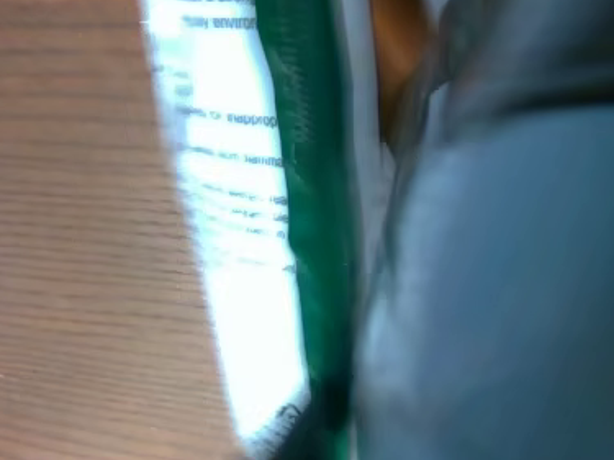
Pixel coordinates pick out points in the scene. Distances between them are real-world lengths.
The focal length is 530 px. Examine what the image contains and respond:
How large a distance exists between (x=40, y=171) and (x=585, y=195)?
13.9cm

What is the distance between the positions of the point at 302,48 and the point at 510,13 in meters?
0.041

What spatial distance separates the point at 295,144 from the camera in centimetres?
11.9

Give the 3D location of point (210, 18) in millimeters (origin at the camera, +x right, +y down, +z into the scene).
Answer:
(-20, -44, 114)

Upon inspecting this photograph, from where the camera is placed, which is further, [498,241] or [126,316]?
[126,316]

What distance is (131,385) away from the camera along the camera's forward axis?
0.190m

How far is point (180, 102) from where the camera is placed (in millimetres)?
127

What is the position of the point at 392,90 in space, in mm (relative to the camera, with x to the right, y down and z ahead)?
(18, -29, 108)

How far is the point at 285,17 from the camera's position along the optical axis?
107mm

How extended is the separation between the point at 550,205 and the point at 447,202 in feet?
0.070

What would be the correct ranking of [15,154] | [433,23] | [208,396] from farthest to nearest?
[208,396] → [15,154] → [433,23]

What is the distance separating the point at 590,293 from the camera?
109mm

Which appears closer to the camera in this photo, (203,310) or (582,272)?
(582,272)

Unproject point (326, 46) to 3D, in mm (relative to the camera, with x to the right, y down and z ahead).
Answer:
(4, -37, 108)

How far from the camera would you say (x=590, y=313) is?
11.0 cm

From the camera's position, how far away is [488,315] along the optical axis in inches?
4.46

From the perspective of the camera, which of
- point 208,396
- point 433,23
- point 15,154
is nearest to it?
point 433,23

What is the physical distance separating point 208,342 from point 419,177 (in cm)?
9.2

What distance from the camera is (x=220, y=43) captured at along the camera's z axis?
0.377 feet

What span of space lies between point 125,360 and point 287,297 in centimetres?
6.8

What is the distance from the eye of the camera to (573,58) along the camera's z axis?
0.304 ft

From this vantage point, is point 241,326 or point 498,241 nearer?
point 498,241

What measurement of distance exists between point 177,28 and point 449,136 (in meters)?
0.065
